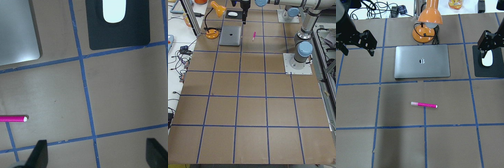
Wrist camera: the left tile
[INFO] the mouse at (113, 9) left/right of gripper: right
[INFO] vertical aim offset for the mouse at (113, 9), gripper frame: 8.5 in up
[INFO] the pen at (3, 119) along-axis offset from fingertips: 11.8 in
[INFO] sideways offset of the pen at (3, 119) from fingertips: 9.6 in left
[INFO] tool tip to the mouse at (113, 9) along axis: 10.9 in
